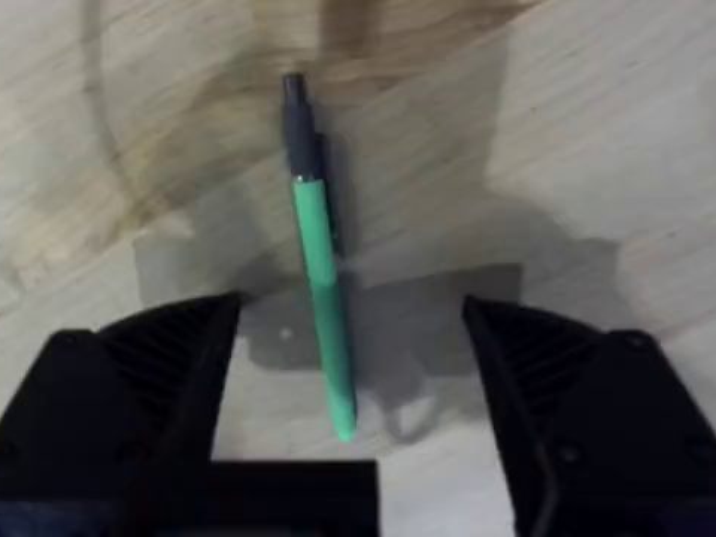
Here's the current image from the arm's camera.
- distance from camera to the green pen near 319,284: 0.19 m
- the spot at pixel 513,49 vs the spot at pixel 303,372 nearer: The spot at pixel 513,49
- nearer item, the spot at pixel 257,291 vs the spot at pixel 381,30: The spot at pixel 381,30
- the spot at pixel 239,257 distance from viewpoint: 0.20 m
